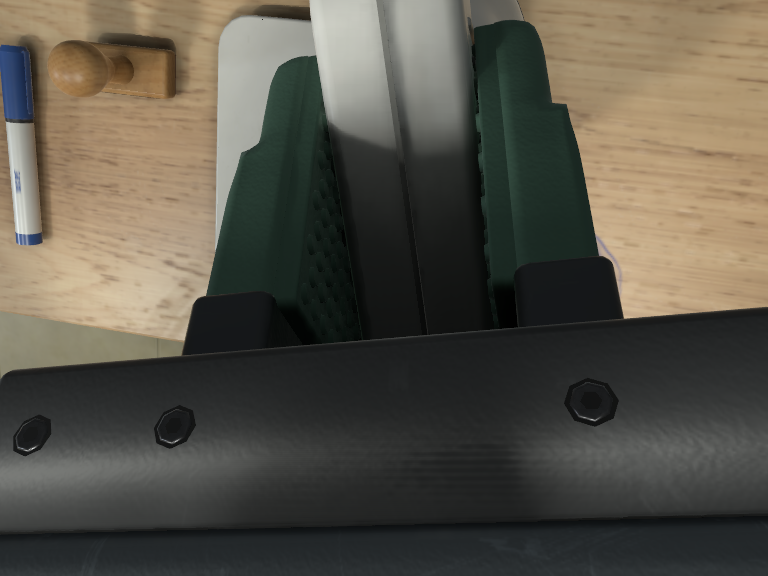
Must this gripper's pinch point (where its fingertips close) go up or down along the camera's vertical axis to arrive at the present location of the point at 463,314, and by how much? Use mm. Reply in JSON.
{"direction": "down", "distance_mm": 37}

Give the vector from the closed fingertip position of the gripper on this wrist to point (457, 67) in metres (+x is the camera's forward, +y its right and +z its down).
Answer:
(-0.028, 0.004, -0.001)

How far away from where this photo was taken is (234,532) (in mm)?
63

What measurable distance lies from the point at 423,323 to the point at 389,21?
1.86 inches

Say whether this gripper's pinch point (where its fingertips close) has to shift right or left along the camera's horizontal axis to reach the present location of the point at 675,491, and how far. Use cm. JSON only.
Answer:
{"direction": "right", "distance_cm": 1.8}

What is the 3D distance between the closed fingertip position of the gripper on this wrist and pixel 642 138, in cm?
30.9

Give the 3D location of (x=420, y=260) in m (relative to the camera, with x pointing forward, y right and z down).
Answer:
(0.107, 0.006, -0.004)

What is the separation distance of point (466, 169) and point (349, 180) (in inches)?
0.74

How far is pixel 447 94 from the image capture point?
100 mm

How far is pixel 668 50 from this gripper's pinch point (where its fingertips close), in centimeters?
31.1

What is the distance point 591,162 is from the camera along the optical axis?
40.1 cm

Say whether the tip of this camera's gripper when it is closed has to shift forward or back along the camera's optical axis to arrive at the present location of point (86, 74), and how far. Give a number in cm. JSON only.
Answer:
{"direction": "forward", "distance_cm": 23.9}

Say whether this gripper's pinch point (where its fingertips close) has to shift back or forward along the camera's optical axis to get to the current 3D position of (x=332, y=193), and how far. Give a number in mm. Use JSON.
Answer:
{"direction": "back", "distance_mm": 19}

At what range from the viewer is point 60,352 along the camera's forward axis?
1488mm

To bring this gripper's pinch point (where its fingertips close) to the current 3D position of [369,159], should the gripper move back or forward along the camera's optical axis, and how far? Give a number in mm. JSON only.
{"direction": "back", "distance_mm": 23}

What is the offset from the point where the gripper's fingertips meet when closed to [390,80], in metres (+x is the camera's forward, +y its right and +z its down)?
(-0.028, -0.006, 0.001)

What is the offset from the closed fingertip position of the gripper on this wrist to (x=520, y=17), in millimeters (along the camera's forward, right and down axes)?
(113, 43, -67)

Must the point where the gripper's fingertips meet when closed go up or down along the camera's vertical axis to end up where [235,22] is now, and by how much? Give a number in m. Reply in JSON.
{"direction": "up", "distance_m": 0.128}

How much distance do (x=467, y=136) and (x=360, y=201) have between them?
0.065 ft

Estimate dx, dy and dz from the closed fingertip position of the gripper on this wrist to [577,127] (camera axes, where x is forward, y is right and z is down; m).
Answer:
(0.269, 0.110, -0.065)
